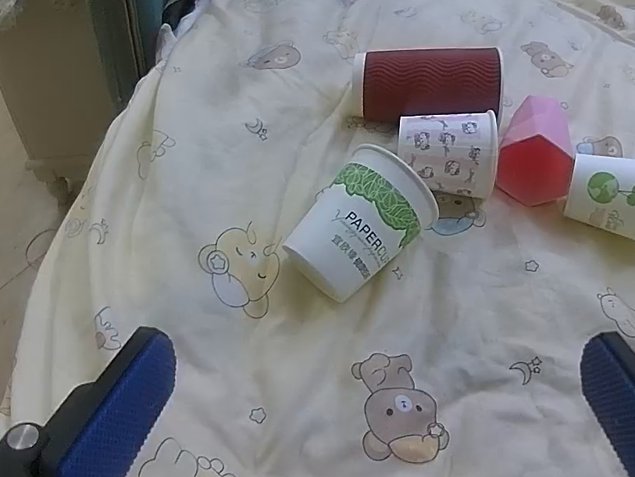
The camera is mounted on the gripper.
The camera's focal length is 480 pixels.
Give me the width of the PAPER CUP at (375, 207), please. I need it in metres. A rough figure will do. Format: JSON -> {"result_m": 0.06}
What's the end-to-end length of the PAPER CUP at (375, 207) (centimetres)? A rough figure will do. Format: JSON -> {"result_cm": 9}
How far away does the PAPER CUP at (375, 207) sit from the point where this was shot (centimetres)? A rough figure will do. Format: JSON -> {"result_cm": 29}
